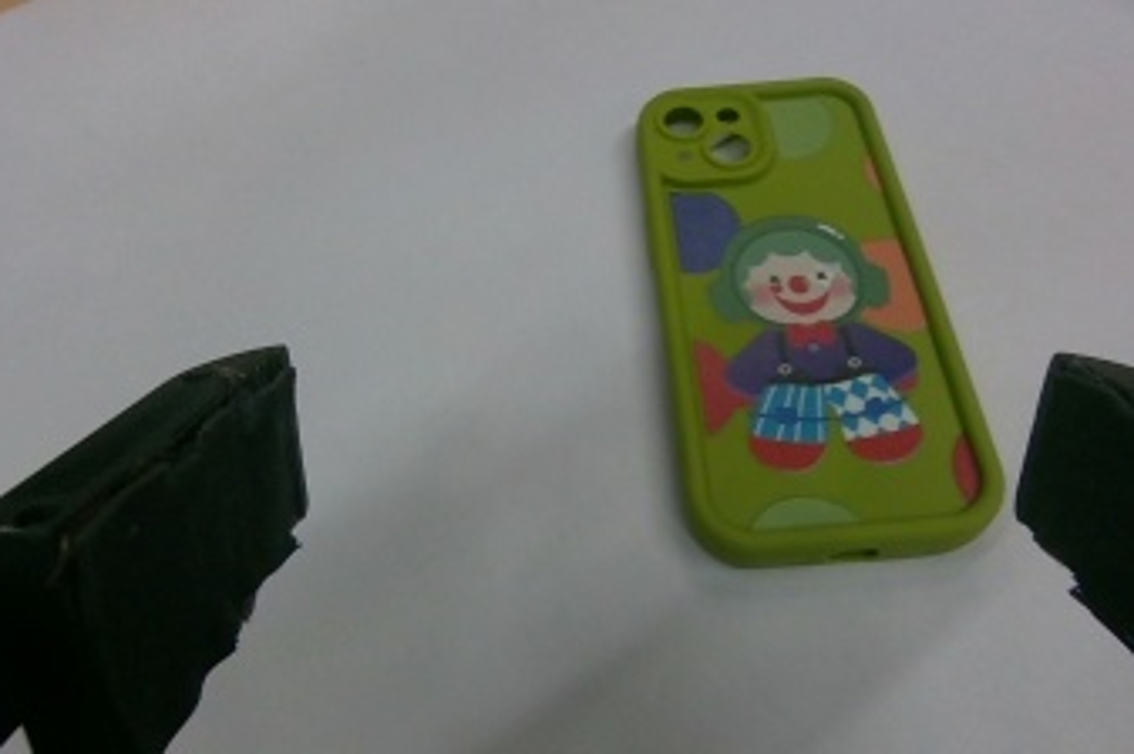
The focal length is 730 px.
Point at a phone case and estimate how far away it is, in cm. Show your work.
Pixel: (832, 429)
Edges: (667, 340), (940, 303)
Size in pixels = sqrt((940 - 667)^2 + (340 - 303)^2) = 275 px
True size ≈ 7.5 cm
Distance from the camera = focal length * true size / size in pixels = 730 * 7.5 / 275 = 19.9 cm
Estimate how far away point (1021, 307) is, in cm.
20.7
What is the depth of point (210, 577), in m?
0.070
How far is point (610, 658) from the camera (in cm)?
16.9
